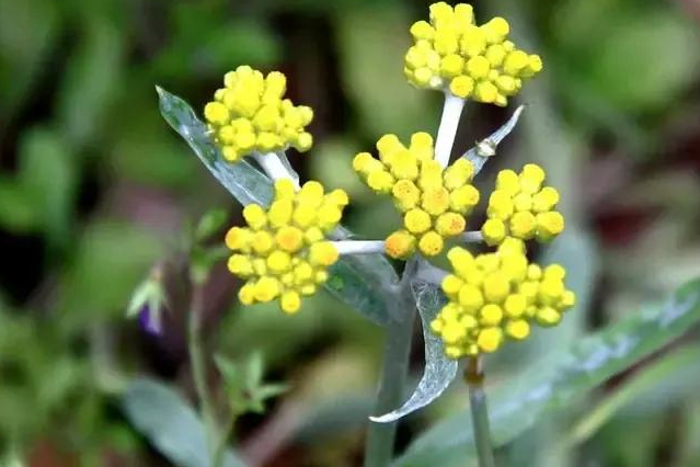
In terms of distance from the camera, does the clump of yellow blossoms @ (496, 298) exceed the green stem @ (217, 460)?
nope

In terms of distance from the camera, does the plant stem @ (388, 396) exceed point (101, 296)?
nope

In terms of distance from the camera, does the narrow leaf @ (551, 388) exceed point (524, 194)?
yep

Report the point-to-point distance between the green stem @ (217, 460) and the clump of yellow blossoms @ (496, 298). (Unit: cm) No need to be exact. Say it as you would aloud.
six centimetres

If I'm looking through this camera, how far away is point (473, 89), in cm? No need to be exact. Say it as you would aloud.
eighteen centimetres

